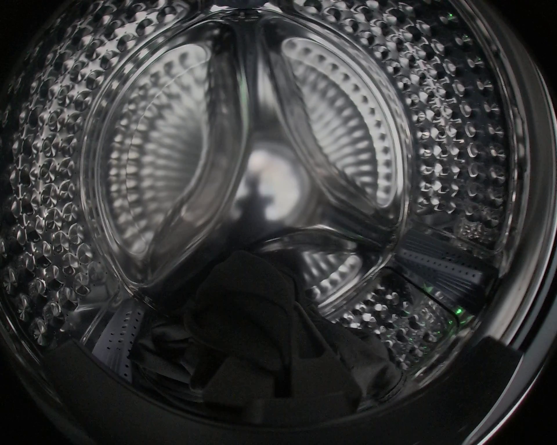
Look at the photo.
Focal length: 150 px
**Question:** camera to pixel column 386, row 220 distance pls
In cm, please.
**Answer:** 21.7 centimetres

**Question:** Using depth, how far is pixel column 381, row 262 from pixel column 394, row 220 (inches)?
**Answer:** 3.0 inches

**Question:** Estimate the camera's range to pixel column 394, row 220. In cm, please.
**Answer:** 22.1 centimetres

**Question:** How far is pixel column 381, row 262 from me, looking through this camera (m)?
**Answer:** 0.229 metres

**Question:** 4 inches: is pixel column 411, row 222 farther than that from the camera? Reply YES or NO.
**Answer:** YES

